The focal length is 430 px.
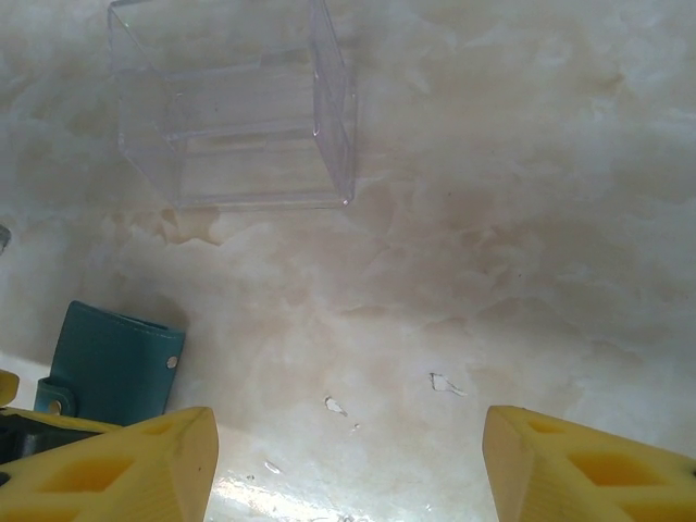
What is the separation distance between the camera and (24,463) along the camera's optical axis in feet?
0.220

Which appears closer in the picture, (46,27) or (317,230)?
(317,230)

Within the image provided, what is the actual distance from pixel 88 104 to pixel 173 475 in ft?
0.941

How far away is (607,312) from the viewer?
177 mm

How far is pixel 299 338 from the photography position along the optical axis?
21.3 cm

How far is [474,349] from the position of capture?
0.622ft

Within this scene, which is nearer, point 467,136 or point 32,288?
point 467,136

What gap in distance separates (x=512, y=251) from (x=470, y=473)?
0.322 ft

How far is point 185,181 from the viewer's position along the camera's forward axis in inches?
9.74

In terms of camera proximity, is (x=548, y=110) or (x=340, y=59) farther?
(x=340, y=59)

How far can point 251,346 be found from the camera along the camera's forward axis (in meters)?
0.220

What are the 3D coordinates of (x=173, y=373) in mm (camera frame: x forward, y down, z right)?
(226, 57, -93)

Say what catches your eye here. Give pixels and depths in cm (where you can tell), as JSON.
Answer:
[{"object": "tabletop", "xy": [489, 218], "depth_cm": 19.6}, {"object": "clear box", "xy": [234, 109]}]

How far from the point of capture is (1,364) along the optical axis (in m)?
0.267

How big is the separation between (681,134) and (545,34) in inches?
2.96

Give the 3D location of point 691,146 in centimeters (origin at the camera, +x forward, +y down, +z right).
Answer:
(17.7, -5.0, 14.3)

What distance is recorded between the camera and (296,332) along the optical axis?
21.5 cm

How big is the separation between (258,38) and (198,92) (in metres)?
0.048
